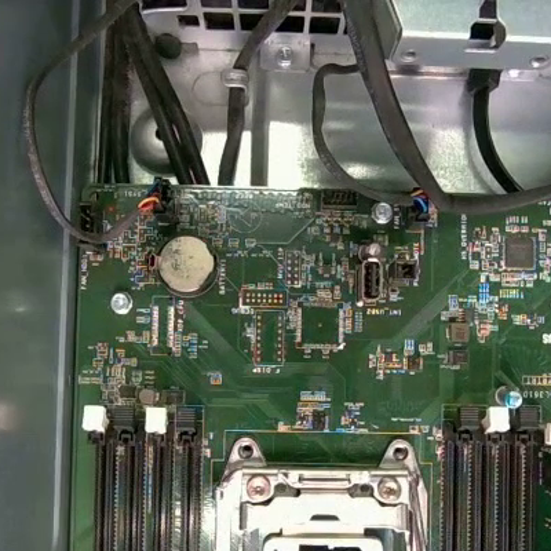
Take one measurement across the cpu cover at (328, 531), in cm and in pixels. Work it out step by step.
Actual span ≈ 7.6 cm
Edge pixels: (215, 529), (427, 533)
Span in pixels = sqrt((427 - 215)^2 + (533 - 529)^2) = 212 px
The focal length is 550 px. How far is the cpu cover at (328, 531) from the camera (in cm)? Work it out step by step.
Distance = focal length * actual span / span in pixels = 550 * 7.6 / 212 = 19.7 cm
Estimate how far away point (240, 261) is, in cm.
20.0
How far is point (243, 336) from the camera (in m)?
0.198
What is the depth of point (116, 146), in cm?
21.4
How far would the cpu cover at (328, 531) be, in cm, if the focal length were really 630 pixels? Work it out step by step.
Distance = focal length * actual span / span in pixels = 630 * 7.6 / 212 = 22.6 cm
